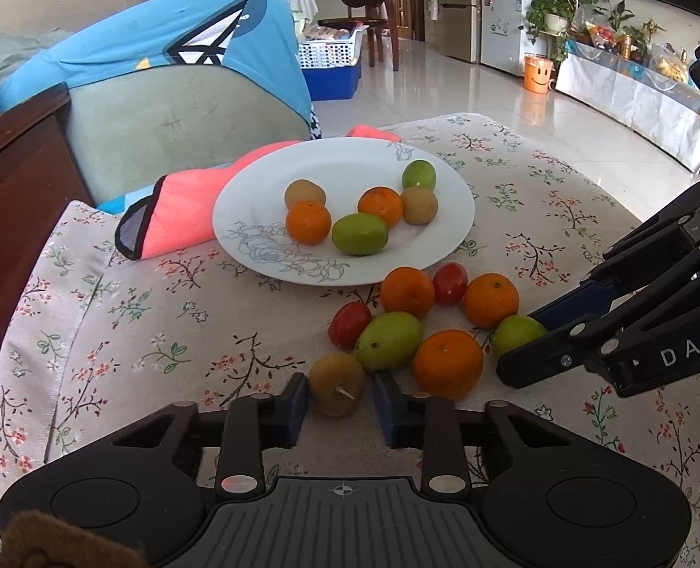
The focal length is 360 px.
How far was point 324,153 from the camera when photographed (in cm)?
32.8

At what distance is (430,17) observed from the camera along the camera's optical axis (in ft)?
9.539

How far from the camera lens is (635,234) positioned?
140 mm

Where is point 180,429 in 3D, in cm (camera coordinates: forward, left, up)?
(7.7, 4.3, -3.7)

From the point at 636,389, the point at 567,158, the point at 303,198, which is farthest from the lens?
the point at 567,158

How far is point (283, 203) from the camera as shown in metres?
0.281

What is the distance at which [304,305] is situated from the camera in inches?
8.34

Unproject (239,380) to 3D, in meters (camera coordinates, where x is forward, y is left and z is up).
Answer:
(0.176, 0.058, -0.050)

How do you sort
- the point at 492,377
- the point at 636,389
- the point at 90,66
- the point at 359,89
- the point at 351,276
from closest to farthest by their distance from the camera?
the point at 636,389 < the point at 492,377 < the point at 351,276 < the point at 90,66 < the point at 359,89

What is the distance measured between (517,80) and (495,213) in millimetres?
2669

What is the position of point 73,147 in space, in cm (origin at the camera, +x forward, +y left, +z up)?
(33.0, 35.5, 18.0)

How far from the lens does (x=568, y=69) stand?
1.733 m

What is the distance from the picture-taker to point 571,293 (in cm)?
15.2

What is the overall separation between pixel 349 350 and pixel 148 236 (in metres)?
0.184

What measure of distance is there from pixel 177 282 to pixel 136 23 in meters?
0.323

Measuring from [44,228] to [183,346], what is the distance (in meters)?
0.234

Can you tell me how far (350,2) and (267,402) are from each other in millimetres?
3082

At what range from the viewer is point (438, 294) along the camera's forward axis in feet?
0.636

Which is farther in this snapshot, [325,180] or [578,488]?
[325,180]

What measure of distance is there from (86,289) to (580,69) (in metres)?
2.644

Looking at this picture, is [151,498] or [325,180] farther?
[325,180]

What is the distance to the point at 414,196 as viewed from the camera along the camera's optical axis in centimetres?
24.3

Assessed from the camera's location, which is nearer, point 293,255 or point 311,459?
point 311,459
